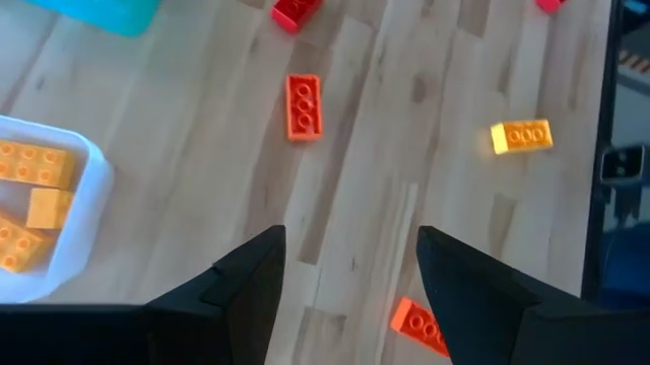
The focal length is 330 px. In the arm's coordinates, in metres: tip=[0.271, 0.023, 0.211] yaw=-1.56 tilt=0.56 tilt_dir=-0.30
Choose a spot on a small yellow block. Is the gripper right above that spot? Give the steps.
Small yellow block: pixel (51, 201)
Going straight down, the gripper lands at: (295, 245)
Gap right in the picture ≈ -0.203 m
Gap up in the picture ≈ 0.035 m
Picture right, in the arm's axes = (cos(yaw), sin(yaw)) = (cos(-1.56), sin(-1.56)) = (0.011, -1.000)
Picture up, in the arm's axes = (-sin(yaw), cos(yaw)) = (1.000, 0.011)
Move = gap right · picture right + gap up · picture up = -0.203 · (0.011, -1.000) + 0.035 · (1.000, 0.011) = (0.033, 0.203) m
New position = tip + move = (0.271, 0.023) + (0.033, 0.203) = (0.304, 0.226) m
Distance to move = √(0.033² + 0.203²) = 0.206 m
Lined up (within 0.02 m)? 0.206 ≥ 0.02, so no
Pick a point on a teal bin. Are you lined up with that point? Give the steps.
Teal bin: pixel (120, 15)
Going straight down, the gripper lands at: (295, 245)
Gap right in the picture ≈ -0.165 m
Gap up in the picture ≈ 0.203 m
Picture right, in the arm's axes = (cos(yaw), sin(yaw)) = (cos(-1.56), sin(-1.56)) = (0.011, -1.000)
Picture up, in the arm's axes = (-sin(yaw), cos(yaw)) = (1.000, 0.011)
Move = gap right · picture right + gap up · picture up = -0.165 · (0.011, -1.000) + 0.203 · (1.000, 0.011) = (0.201, 0.167) m
New position = tip + move = (0.271, 0.023) + (0.201, 0.167) = (0.472, 0.190) m
Distance to move = √(0.201² + 0.167²) = 0.261 m
Lined up (within 0.02 m)? 0.261 ≥ 0.02, so no
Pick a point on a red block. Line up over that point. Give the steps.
Red block: pixel (297, 16)
Going straight down, the gripper lands at: (295, 245)
Gap right in the picture ≈ -0.005 m
Gap up in the picture ≈ 0.238 m
Picture right, in the arm's axes = (cos(yaw), sin(yaw)) = (cos(-1.56), sin(-1.56)) = (0.011, -1.000)
Picture up, in the arm's axes = (-sin(yaw), cos(yaw)) = (1.000, 0.011)
Move = gap right · picture right + gap up · picture up = -0.005 · (0.011, -1.000) + 0.238 · (1.000, 0.011) = (0.238, 0.008) m
New position = tip + move = (0.271, 0.023) + (0.238, 0.008) = (0.509, 0.031) m
Distance to move = √(0.238² + 0.008²) = 0.238 m
Already lined up (within 0.02 m)? 0.238 ≥ 0.02, so no
